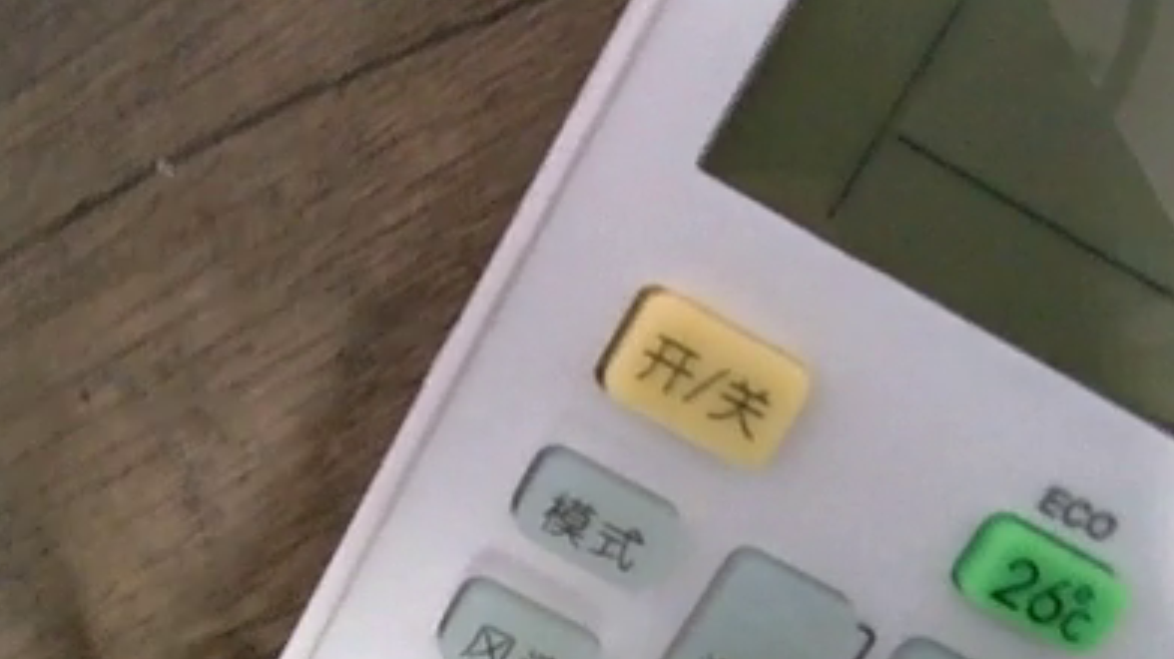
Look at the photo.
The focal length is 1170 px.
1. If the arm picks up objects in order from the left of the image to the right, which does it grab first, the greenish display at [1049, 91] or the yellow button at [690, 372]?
the yellow button
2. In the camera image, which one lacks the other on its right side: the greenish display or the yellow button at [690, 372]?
the greenish display
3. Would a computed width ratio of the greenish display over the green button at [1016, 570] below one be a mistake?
yes
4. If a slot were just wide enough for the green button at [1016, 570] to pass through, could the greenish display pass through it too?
no
